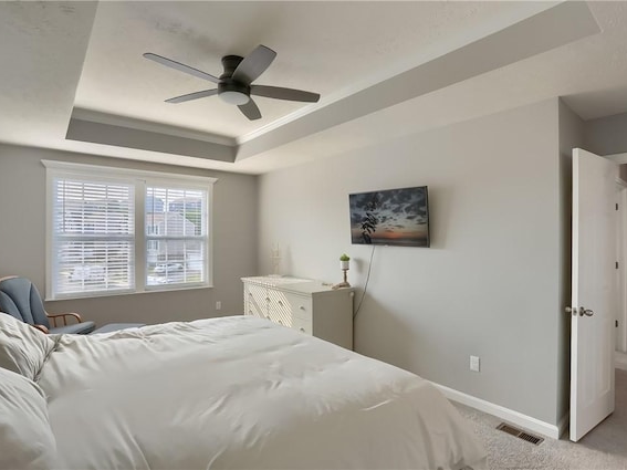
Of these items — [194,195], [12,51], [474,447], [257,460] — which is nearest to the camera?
[257,460]

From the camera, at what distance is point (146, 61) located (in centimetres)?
265

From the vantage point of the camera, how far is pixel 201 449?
1146 millimetres

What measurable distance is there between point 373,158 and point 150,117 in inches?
95.9

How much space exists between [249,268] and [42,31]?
425 cm

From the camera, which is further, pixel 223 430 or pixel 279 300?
pixel 279 300

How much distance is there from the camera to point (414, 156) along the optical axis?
341 cm

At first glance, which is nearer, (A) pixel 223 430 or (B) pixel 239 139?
(A) pixel 223 430

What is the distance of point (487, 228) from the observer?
2869mm

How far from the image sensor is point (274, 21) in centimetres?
218

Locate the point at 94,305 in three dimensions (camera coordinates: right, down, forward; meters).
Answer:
(-2.66, 0.86, 4.44)

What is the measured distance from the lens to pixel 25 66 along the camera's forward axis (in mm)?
2149

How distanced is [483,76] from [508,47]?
8.0 inches

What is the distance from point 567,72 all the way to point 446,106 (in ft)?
2.56

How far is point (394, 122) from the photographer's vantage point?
10.1 ft

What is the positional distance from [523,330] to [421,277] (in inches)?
37.0

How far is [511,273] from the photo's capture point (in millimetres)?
2729

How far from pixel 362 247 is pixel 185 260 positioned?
2.64 metres

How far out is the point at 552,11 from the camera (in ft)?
6.12

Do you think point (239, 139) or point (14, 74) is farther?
point (239, 139)

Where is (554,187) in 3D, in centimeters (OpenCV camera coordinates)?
(171, -34, 250)

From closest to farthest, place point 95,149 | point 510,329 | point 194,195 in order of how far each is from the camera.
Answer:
point 510,329
point 95,149
point 194,195

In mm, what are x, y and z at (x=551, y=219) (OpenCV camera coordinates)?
(1691, -111, 2512)
